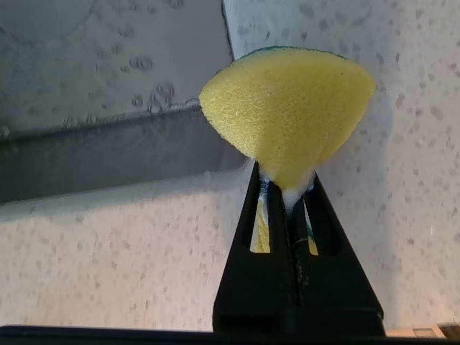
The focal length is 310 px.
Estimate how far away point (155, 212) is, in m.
0.155
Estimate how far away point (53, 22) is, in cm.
33.2
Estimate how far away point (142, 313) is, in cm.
17.8
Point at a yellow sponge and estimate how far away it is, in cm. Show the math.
Location: (284, 101)
Edge pixels: (241, 151), (329, 52)
Size in pixels = sqrt((329 - 241)^2 + (151 - 52)^2) = 132 px
Physical size ≈ 4.2 cm
Distance = focal length * physical size / size in pixels = 310 * 4.2 / 132 = 9.9 cm
